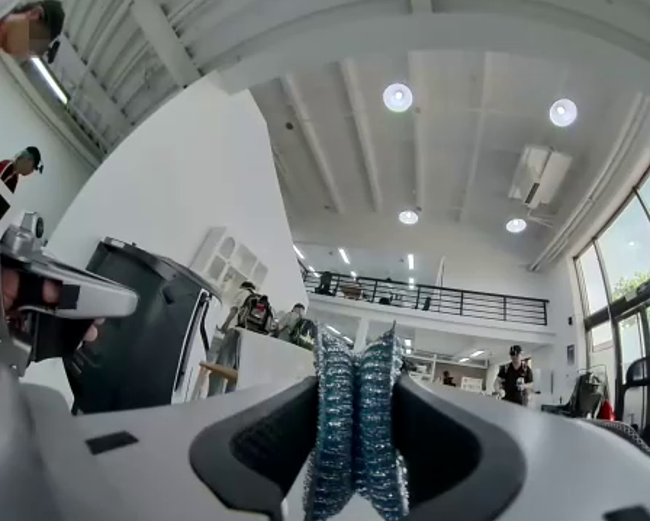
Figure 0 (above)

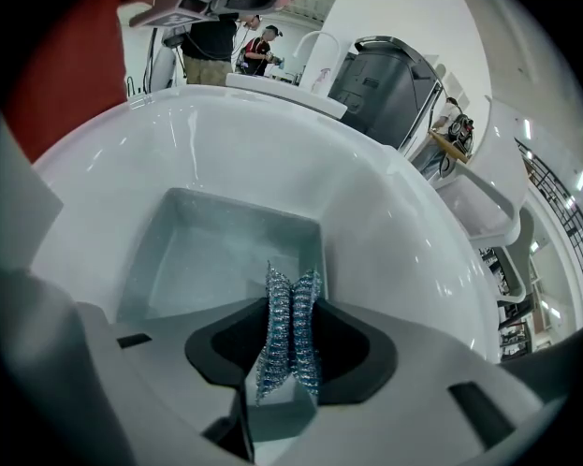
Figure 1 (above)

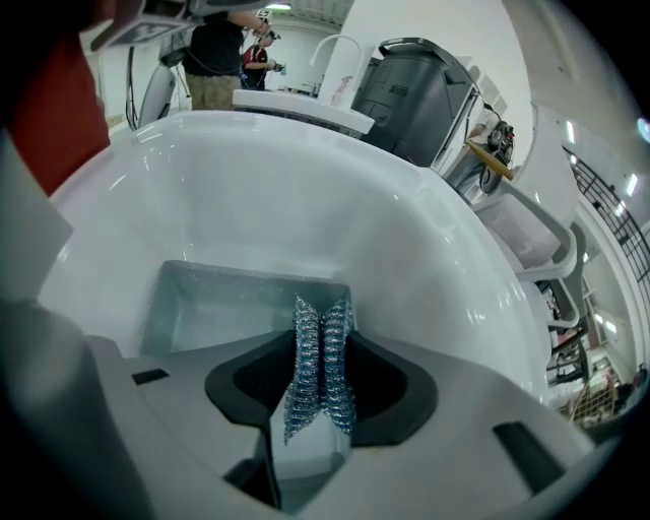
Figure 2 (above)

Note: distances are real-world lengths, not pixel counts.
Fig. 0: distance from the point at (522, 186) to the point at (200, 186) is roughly 5.5 metres
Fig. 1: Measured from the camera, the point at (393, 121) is 0.6 metres away.
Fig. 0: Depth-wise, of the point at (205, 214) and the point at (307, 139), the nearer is the point at (205, 214).
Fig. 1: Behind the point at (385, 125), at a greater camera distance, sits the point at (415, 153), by 0.1 metres.
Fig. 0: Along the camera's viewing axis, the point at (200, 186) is 2.3 metres out.
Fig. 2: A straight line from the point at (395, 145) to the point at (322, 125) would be 0.5 metres long.
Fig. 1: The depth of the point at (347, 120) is 0.7 metres.
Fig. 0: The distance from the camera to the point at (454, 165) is 4.7 metres.
